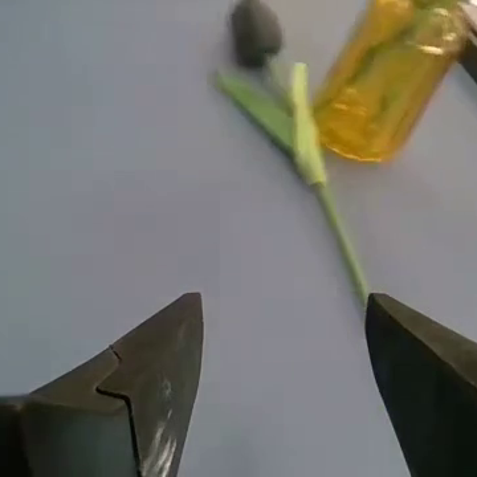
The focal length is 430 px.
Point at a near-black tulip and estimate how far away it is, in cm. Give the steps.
Position in the image: (252, 27)
Opposite edges: (231, 35), (281, 35)
Size in pixels = 281 - 231 = 50 px
Real size ~ 3.6 cm
Depth = focal length * real size / size in pixels = 430 * 3.6 / 50 = 31.0 cm
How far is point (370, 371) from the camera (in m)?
0.216
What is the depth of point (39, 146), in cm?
24.7
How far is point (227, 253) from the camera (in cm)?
23.4
